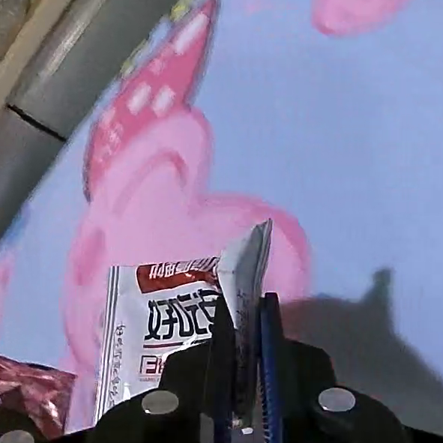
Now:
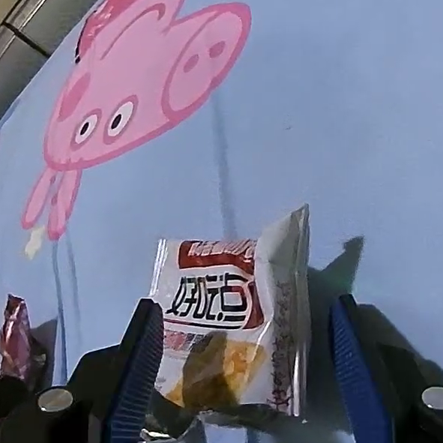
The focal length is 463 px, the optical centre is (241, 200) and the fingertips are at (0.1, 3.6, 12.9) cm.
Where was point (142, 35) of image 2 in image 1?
[163, 206]
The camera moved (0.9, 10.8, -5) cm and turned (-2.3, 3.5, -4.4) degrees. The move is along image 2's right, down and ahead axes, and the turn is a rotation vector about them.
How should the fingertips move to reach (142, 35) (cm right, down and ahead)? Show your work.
In image 1: (163, 206)
Lens distortion: too large to triangulate
Depth ≈ 32.0 cm
Right of the camera ≈ -7.3 cm
Down from the camera ≈ -12.1 cm
From the fingertips = (right, down, depth) − fingertips = (-7.3, -12.1, 32.0) − (0.1, 3.6, 12.9) = (-7.4, -15.7, 19.1) cm
Between the fingers? no
